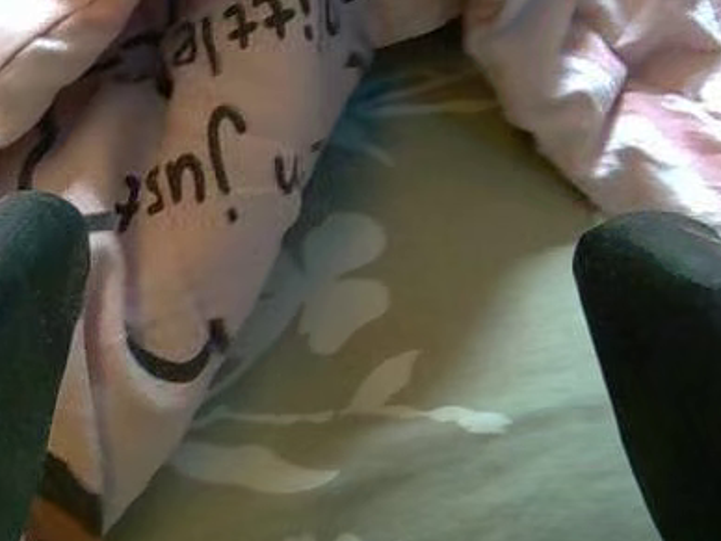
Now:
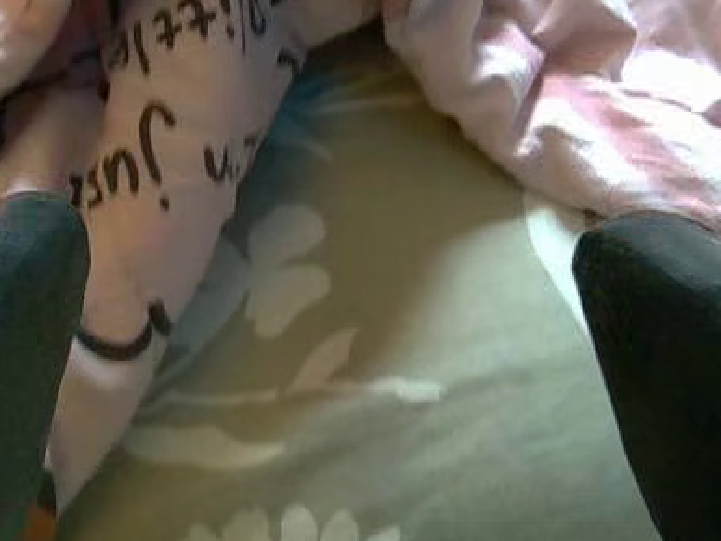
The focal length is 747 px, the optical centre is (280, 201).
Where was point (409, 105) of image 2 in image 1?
[476, 113]
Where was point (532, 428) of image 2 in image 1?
[599, 466]
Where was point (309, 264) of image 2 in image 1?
[368, 279]
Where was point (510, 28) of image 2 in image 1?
[594, 40]
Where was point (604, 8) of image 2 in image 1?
[694, 22]
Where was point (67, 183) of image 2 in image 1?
[124, 185]
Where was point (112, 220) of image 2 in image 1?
[174, 229]
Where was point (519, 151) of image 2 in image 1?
[596, 172]
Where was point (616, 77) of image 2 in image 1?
[698, 97]
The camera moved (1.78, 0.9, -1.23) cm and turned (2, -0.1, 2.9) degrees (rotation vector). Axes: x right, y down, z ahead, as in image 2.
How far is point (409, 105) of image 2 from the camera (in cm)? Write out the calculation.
Same point in image 1: (476, 113)
Lens distortion: small
Corrected for the turn = (476, 113) rotated by (-2, 0.1, -2.9) degrees = (473, 130)
Parallax in x = 473 - 409 = 64 px
Pixels from centre = 473 - 280 = 193 px
Depth = (focal length * move right - pixels from centre * move ahead) / parallax = (747 * 1.78 - 193 * (-1.23)) / 64 = (1329.66 - (-237.39)) / 64 = 1567.05 / 64 = 24.5 cm
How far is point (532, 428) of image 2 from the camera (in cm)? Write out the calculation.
Same point in image 1: (599, 466)
Lens distortion: small
Corrected for the turn = (599, 466) rotated by (-2, 0.1, -2.9) degrees = (618, 479)
Parallax in x = 618 - 532 = 86 px
Pixels from centre = 618 - 280 = 338 px
Depth = (focal length * move right - pixels from centre * move ahead) / parallax = (747 * 1.78 - 338 * (-1.23)) / 86 = (1329.66 - (-415.74)) / 86 = 1745.4 / 86 = 20.3 cm
